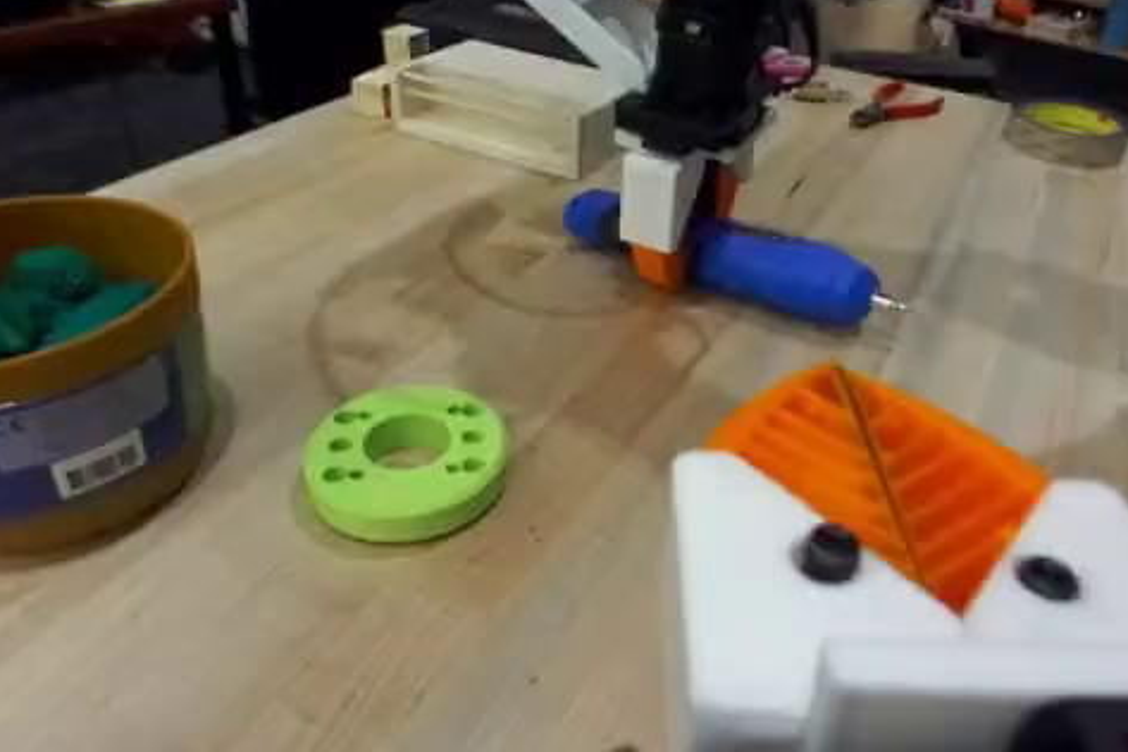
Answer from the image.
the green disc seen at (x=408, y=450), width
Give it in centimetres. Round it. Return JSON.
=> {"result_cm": 8}
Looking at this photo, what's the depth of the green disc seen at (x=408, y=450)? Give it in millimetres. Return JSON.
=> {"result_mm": 404}
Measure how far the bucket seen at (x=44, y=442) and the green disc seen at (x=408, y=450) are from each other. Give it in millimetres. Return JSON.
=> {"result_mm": 143}
